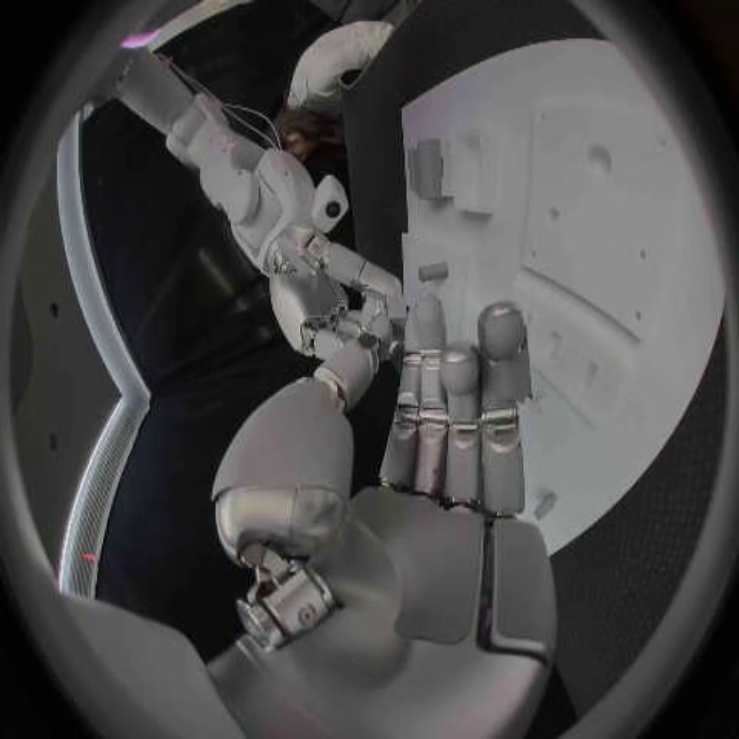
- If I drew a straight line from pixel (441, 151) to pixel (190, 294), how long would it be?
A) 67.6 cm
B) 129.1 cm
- B
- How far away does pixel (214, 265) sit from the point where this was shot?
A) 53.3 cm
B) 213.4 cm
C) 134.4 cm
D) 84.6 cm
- D
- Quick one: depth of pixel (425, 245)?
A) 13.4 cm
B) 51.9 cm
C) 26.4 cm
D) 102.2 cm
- C
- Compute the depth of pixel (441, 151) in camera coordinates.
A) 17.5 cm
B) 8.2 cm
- A
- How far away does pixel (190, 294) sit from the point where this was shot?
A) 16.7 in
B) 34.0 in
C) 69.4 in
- B
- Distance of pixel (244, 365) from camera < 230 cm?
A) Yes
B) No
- A
